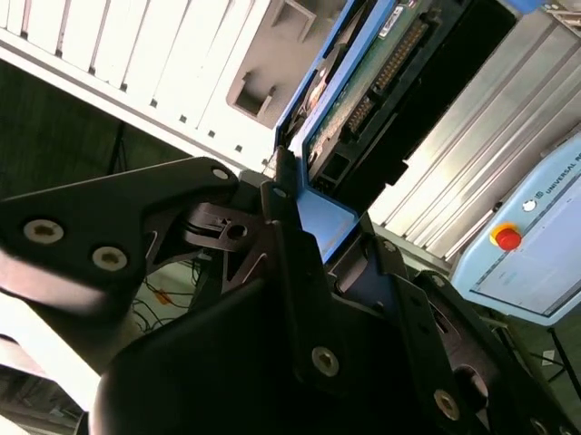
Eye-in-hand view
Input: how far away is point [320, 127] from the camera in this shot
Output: 6.0 in.
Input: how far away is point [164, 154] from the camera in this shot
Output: 54.1 in.
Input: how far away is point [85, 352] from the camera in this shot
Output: 2.5 in.
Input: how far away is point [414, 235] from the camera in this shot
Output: 21.3 in.
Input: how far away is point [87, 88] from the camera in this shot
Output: 17.5 in.
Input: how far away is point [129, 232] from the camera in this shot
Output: 3.0 in.
